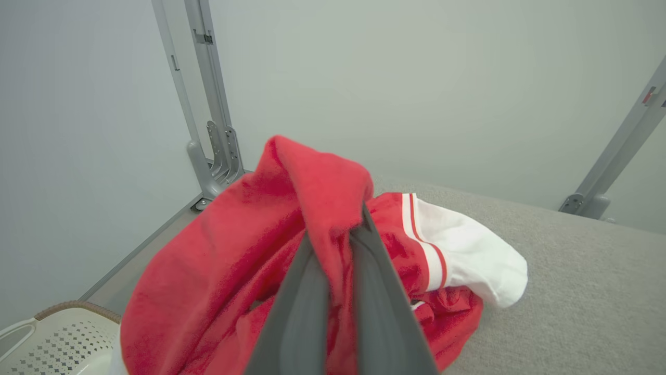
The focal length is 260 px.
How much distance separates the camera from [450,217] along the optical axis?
0.23m

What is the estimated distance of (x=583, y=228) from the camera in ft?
0.94

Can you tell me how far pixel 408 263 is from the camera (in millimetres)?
172

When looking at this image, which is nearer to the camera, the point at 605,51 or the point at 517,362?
the point at 517,362

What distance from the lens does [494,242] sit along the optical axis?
0.674 feet

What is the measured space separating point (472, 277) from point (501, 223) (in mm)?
163

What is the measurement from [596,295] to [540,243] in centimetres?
6.4

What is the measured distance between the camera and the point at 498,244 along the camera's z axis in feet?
0.67

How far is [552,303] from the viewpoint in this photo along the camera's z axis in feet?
0.70

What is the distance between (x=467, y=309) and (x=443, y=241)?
5.2 cm

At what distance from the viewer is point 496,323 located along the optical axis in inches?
7.91

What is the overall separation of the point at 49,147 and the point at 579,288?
2.277 feet

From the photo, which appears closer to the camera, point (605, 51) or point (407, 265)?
point (407, 265)

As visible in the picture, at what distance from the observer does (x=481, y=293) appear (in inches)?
6.84

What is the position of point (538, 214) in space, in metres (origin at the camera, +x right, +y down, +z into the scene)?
(0.257, 0.042, 0.309)

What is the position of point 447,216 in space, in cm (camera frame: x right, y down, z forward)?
(10.5, 3.3, 23.2)

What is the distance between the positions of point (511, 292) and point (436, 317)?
0.176 feet

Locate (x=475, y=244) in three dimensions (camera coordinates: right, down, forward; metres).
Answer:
(0.114, 0.050, 0.200)

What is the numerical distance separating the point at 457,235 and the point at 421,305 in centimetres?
6.7

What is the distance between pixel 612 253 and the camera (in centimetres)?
25.9
